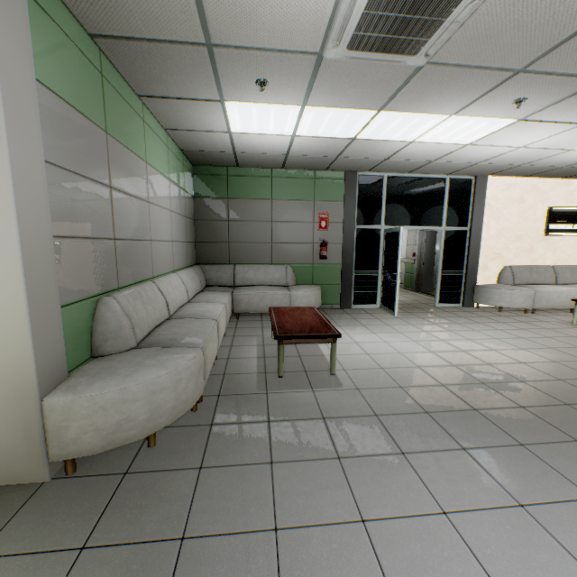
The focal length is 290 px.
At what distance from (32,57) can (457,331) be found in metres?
6.37

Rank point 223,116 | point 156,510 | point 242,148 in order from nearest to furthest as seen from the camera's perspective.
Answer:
point 156,510
point 223,116
point 242,148

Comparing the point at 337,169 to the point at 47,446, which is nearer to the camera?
the point at 47,446

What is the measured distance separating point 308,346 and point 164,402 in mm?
2621

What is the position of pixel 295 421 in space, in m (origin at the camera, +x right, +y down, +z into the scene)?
(0.06, 1.19, 2.59)

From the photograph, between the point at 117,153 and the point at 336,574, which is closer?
the point at 336,574

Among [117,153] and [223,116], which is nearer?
[117,153]

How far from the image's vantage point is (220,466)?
205 centimetres

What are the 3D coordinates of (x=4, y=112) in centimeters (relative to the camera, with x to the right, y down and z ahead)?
(-156, -97, 159)

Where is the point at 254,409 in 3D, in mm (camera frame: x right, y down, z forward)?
(-324, 1162, 2764)

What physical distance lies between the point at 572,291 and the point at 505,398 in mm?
5960

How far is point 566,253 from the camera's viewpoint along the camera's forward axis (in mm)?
7680

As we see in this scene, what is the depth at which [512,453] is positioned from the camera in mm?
2215

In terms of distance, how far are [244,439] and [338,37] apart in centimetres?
336

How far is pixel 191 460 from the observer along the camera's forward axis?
2109 mm

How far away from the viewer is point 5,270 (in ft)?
5.56

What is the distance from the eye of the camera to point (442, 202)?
23.6 feet

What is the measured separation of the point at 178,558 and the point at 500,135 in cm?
621

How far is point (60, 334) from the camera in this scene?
2.03 meters

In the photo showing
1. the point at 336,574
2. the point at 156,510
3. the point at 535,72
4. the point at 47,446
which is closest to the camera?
the point at 336,574

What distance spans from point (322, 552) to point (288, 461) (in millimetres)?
653

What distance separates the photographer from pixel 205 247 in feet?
22.0

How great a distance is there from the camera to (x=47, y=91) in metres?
1.96
